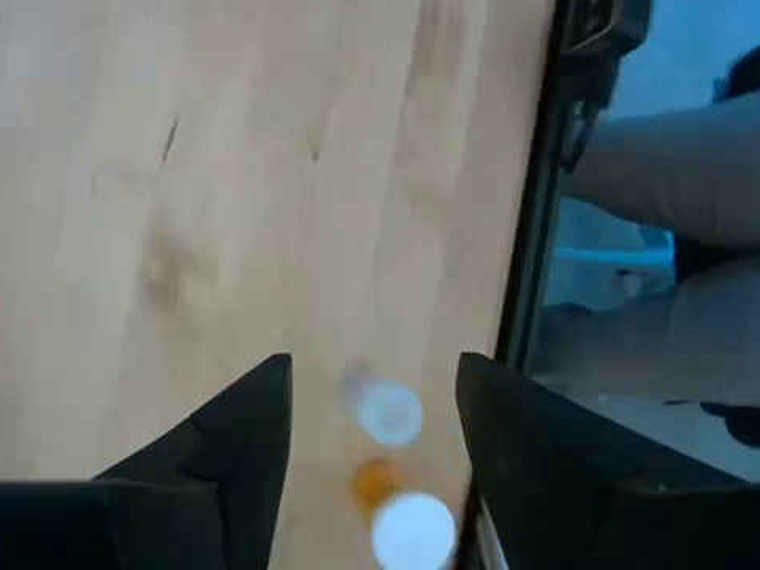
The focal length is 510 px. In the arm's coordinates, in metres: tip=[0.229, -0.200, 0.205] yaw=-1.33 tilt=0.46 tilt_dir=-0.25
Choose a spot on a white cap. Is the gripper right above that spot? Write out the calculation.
White cap: at (412, 523)
Where the gripper would land: (264, 337)
Error right in the image: about 0.069 m
Error up in the image: about -0.094 m
Image right, in the arm's axes = (cos(yaw), sin(yaw)) = (cos(-1.33), sin(-1.33)) = (0.238, -0.971)
Image up, in the arm's axes = (-sin(yaw), cos(yaw)) = (0.971, 0.238)
Move = error right * image right + error up * image up = 0.069 * (0.238, -0.971) + (-0.094) * (0.971, 0.238) = (-0.075, -0.089) m
Goal = tip + move = (0.229, -0.200) + (-0.075, -0.089) = (0.154, -0.289) m
Distance to move = sqrt((-0.075)^2 + (-0.089)^2) = 0.116 m
Lined up (within 0.02 m)? 0.116 >= 0.02, so no
